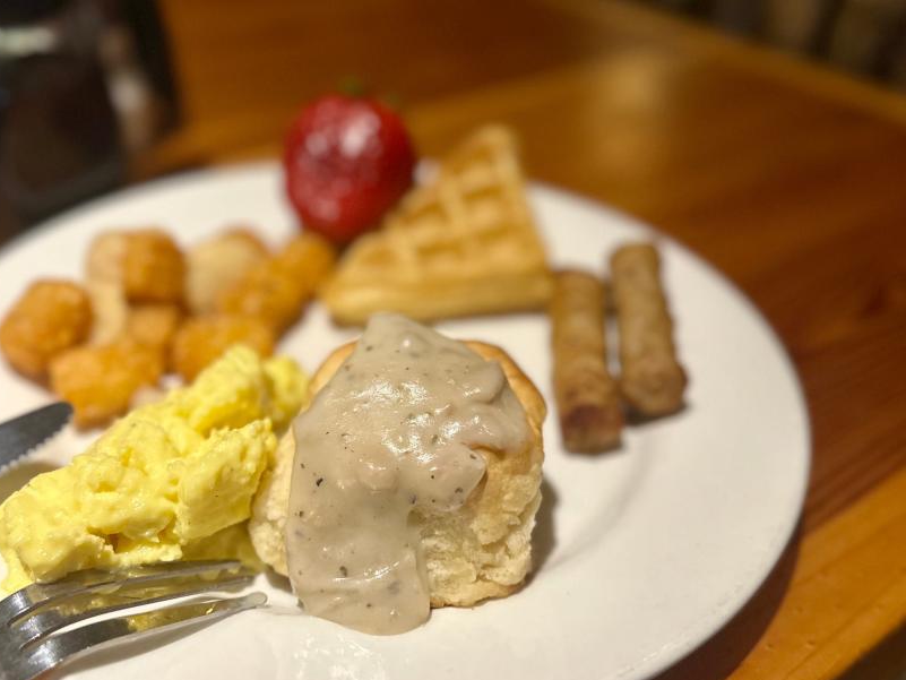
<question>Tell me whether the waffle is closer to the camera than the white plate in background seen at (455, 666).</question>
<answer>no</answer>
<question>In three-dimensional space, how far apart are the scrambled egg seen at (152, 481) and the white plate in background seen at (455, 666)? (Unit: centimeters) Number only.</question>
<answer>8.9</answer>
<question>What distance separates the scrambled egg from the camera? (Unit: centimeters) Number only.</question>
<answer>34.9</answer>
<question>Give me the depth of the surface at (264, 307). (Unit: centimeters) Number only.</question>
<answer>43.9</answer>
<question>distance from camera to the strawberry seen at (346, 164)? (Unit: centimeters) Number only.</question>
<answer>47.3</answer>
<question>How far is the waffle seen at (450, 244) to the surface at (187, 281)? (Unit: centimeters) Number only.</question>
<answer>9.1</answer>
